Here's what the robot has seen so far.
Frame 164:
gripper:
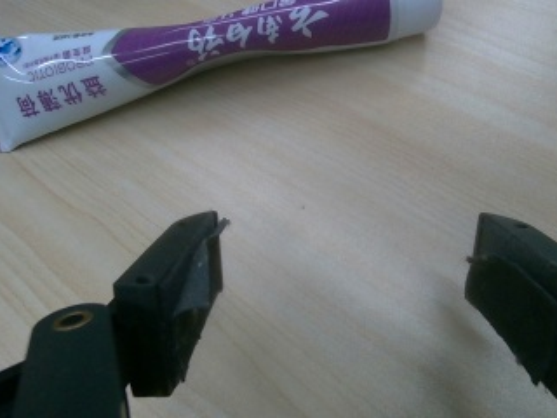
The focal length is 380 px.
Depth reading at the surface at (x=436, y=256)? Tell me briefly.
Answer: 119 mm.
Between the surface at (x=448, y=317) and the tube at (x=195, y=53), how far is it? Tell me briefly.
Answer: Best guess: 129 mm.
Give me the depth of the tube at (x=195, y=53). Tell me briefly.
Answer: I'd estimate 147 mm.
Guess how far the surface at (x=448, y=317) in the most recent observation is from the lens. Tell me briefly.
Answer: 110 mm, roughly.
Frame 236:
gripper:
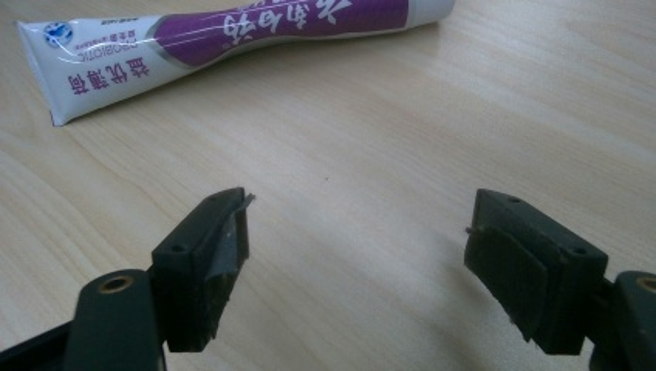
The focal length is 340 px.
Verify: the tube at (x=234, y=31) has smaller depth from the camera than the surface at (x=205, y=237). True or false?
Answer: false
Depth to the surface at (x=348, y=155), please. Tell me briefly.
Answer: The camera is 137 mm from the surface at (x=348, y=155).
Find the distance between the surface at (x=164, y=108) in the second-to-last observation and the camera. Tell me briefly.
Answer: About 170 mm from the camera.
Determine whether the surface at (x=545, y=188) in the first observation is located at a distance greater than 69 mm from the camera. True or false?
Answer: true
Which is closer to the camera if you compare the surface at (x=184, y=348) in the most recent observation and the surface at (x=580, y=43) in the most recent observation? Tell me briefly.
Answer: The surface at (x=184, y=348) in the most recent observation.
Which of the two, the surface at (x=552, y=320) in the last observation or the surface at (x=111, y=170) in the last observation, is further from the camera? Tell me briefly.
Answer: Probably the surface at (x=111, y=170) in the last observation.
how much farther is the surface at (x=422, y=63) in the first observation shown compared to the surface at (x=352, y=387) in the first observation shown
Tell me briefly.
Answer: It's 50 mm farther away.
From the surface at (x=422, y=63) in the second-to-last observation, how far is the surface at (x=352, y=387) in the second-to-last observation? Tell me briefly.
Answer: I get 130 mm.
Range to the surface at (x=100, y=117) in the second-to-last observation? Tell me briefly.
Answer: I'd say 174 mm.
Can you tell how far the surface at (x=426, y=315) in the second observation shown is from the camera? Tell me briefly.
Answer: I'd estimate 107 mm.
